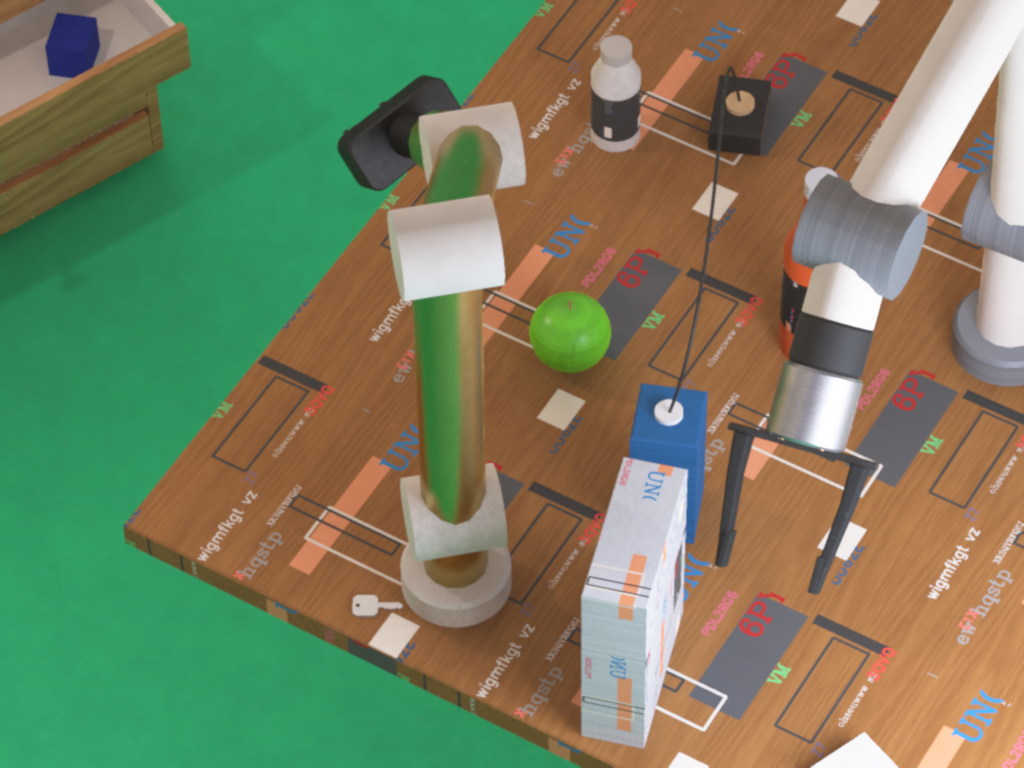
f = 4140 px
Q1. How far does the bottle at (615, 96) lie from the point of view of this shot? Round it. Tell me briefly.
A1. Estimated at 4.0 m.

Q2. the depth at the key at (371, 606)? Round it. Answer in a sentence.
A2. Its depth is about 3.7 m.

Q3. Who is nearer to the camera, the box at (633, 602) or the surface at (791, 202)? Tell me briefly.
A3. Should be the box at (633, 602).

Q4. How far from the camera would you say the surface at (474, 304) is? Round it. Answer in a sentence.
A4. Its depth is about 3.4 m.

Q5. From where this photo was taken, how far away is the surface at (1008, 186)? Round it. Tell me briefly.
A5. 3.7 m or so.

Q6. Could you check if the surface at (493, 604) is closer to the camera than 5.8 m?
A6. yes

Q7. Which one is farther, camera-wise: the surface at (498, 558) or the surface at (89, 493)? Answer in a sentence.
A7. It would be the surface at (89, 493).

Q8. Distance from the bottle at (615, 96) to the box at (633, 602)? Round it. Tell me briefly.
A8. Looks like 0.7 m.

